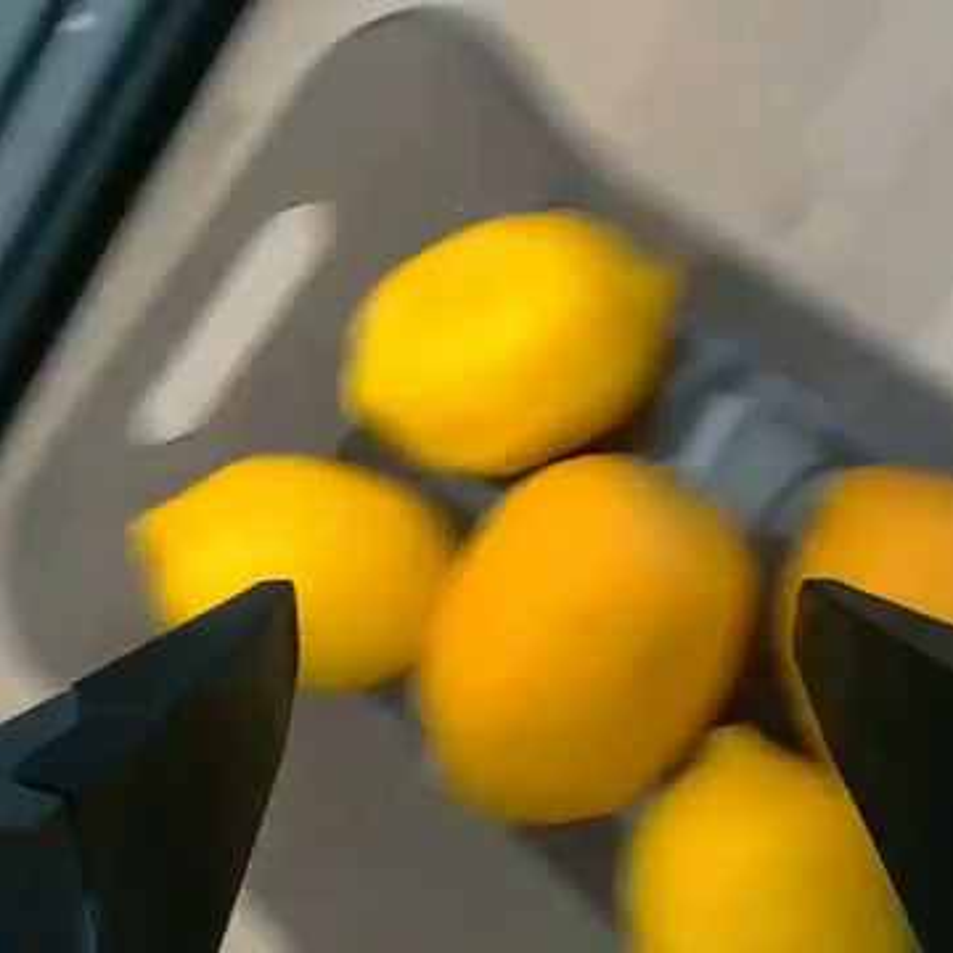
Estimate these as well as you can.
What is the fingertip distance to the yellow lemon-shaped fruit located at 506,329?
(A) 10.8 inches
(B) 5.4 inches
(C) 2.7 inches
(C)
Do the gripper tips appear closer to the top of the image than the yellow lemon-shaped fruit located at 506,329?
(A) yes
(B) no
(B)
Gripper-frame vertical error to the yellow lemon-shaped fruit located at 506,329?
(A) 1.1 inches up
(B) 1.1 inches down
(A)
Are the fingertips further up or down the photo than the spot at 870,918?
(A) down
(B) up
(B)
